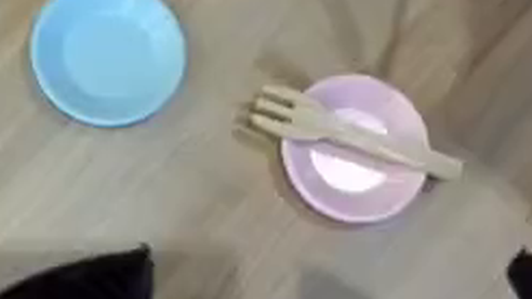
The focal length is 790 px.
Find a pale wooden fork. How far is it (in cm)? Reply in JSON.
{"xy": [288, 115], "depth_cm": 40.4}
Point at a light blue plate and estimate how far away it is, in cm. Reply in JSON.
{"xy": [107, 31], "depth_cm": 41.4}
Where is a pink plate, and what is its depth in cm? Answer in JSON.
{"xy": [357, 187], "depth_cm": 41.4}
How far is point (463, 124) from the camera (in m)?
0.43
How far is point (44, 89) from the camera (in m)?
0.40
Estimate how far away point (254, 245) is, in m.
0.41
